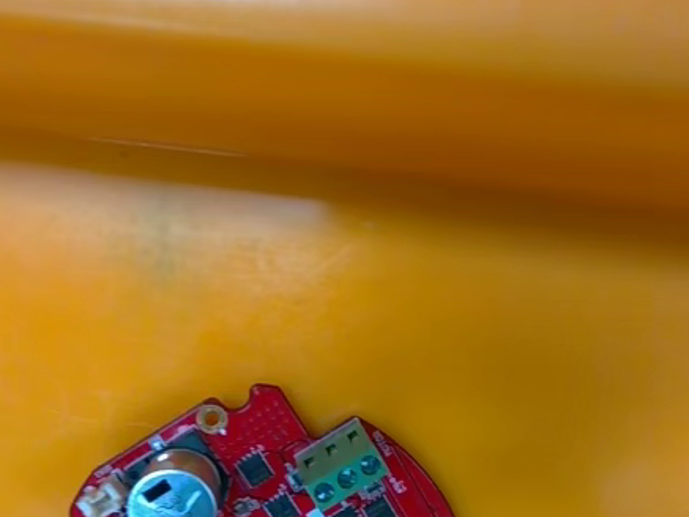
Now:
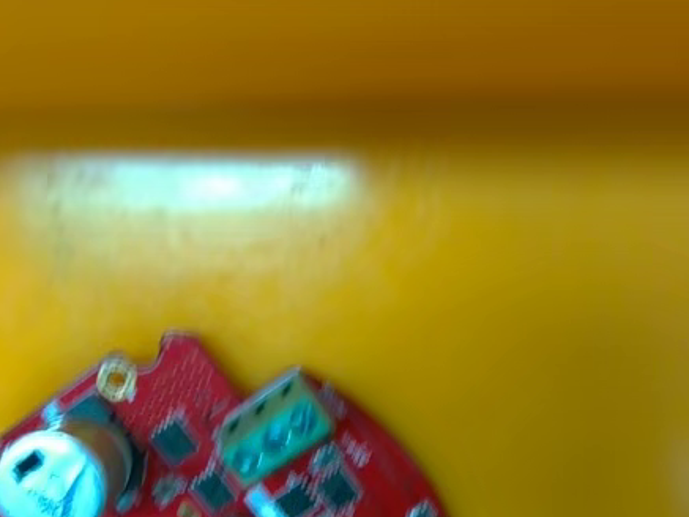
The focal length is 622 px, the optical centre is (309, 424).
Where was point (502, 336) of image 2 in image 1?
[515, 402]
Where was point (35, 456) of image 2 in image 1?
[165, 484]
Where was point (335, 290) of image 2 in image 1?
[391, 359]
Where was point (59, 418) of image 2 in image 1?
[166, 449]
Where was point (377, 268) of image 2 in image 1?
[426, 345]
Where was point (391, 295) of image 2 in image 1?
[435, 365]
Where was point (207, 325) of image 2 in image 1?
[286, 378]
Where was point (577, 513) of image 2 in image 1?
out of view
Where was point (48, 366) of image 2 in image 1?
[147, 400]
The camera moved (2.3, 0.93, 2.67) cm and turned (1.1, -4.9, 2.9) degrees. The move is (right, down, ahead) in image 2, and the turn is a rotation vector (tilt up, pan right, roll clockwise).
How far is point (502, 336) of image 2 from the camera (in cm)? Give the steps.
Same point in image 1: (515, 402)
Lens distortion: small
Without the rotation = (515, 402) rotated by (-1.1, 4.9, -2.9) degrees = (575, 401)
Parallax in x = 575 - 502 = 73 px
Pixels from centre = 575 - 309 = 266 px
Depth = (focal length · move right - pixels from centre · move ahead) / parallax = (622 · 2.3 - 266 · 2.67) / 73 = (1430.6 - 710.22) / 73 = 720.38 / 73 = 9.9 cm
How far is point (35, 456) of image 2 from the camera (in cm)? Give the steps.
Same point in image 1: (165, 484)
Lens distortion: small
Without the rotation = (165, 484) rotated by (-1.1, 4.9, -2.9) degrees = (223, 501)
Parallax in x = 223 - 35 = 188 px
Pixels from centre = 223 - 309 = -86 px
Depth = (focal length · move right - pixels from centre · move ahead) / parallax = (622 · 2.3 - (-86) · 2.67) / 188 = (1430.6 - (-229.62)) / 188 = 1660.22 / 188 = 8.8 cm
